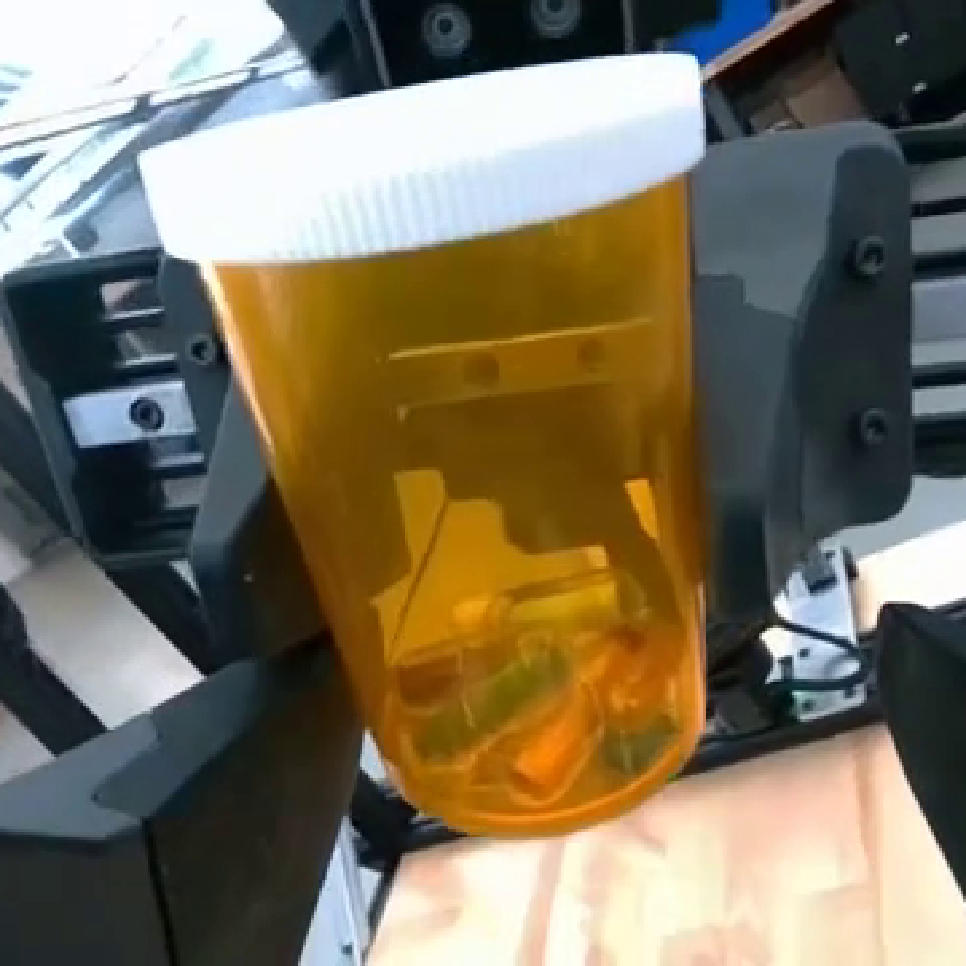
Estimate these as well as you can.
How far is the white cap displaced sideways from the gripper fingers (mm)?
Left by 19 mm.
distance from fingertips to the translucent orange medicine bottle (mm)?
62 mm.
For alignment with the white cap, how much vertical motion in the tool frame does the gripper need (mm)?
Up by 56 mm.
